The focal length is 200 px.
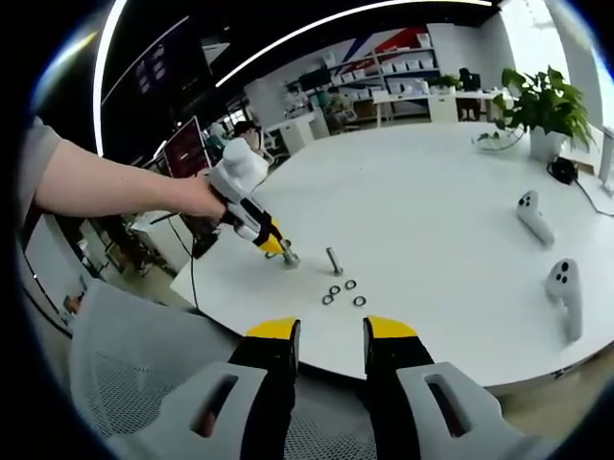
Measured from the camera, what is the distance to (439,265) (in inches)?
11.30

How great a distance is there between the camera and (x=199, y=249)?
1.934ft

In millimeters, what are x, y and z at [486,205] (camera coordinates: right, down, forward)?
(361, -54, 338)

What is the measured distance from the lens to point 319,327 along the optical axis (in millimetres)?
281

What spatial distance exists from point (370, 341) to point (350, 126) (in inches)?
191.73

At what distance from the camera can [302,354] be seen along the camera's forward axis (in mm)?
252

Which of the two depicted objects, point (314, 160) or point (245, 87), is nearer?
point (314, 160)

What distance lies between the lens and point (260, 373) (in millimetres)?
58

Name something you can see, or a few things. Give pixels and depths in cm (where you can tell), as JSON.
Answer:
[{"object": "potted green plant", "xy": [544, 111]}, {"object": "stud", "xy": [334, 261], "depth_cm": 33.2}]

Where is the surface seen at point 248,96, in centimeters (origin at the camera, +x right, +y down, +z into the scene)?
(-216.0, -392.0, 471.2)

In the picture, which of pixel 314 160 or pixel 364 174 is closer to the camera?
pixel 364 174

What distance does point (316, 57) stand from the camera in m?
4.018

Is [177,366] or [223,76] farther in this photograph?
[223,76]

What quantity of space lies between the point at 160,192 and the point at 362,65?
5.762 meters

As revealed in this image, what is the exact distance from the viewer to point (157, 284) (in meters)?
2.070

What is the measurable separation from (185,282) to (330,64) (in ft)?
19.797

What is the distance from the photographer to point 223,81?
148.40 inches

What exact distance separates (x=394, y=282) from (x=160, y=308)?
1.444 feet
